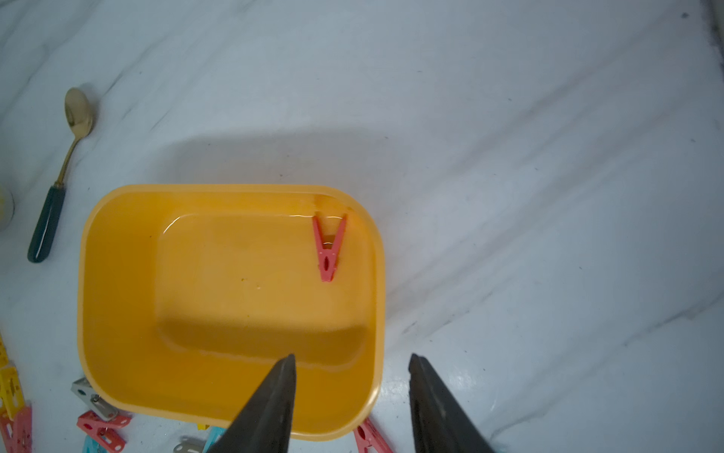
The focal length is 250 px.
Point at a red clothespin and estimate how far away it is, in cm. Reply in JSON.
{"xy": [99, 430], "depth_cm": 26.3}
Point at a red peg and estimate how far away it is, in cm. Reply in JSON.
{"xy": [368, 438], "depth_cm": 22.0}
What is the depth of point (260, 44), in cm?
25.4
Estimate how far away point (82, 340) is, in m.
0.20
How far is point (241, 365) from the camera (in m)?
0.24
